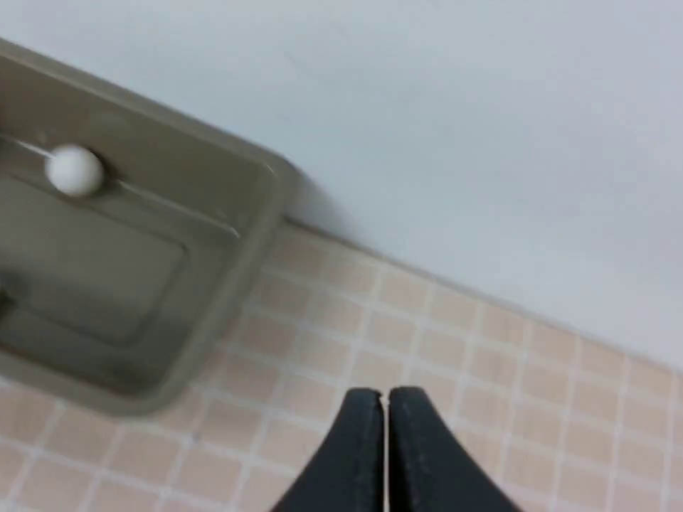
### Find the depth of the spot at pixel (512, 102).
37.7 centimetres

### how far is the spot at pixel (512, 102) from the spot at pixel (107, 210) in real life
34.8 centimetres

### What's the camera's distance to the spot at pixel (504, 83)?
36.7 centimetres

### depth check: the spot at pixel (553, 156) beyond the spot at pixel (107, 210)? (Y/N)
N

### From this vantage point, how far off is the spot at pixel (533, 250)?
50.1 centimetres

